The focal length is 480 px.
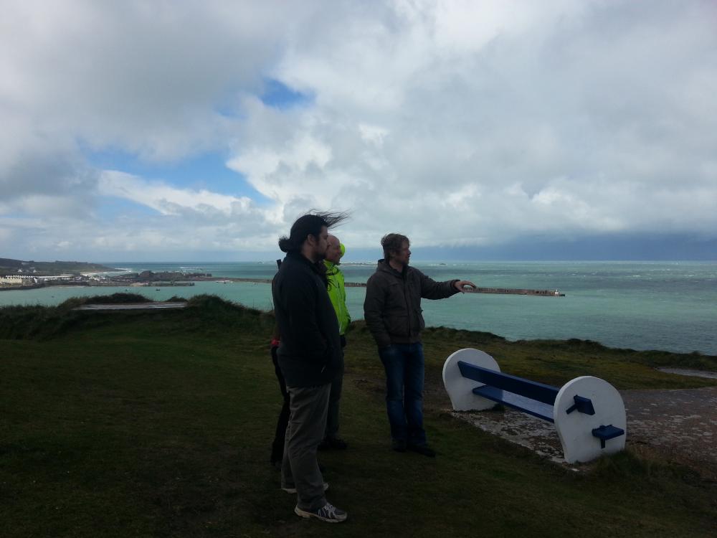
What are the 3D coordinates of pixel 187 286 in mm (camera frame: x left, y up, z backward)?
(27493, -2824, -77500)

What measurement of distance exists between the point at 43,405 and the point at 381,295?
11.5 ft

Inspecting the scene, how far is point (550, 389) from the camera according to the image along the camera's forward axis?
514cm

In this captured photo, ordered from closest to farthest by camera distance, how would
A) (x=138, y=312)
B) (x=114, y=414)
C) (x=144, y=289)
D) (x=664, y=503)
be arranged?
(x=664, y=503)
(x=114, y=414)
(x=138, y=312)
(x=144, y=289)

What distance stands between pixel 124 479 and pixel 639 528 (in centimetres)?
358

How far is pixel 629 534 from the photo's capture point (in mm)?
3246

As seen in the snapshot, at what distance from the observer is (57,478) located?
315 centimetres

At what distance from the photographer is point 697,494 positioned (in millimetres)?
4301

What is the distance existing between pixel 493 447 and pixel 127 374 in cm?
523

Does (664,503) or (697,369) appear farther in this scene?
(697,369)

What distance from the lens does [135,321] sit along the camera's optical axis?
1384 centimetres

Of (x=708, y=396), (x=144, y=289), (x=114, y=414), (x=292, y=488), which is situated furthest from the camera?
(x=144, y=289)

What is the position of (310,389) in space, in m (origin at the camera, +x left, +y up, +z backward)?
(0.31, -0.79, -3.14)

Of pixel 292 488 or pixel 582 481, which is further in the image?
pixel 582 481

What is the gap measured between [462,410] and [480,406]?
0.28 m

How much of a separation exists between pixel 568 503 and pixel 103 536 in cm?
324

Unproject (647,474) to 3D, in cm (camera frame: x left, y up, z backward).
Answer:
(-274, -195, -457)

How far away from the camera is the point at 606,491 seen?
4.27 m

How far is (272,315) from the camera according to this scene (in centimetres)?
1672

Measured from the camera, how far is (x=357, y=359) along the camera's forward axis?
1145 cm

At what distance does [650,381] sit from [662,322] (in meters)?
32.3

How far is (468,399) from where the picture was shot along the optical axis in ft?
21.9

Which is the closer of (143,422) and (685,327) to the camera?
(143,422)
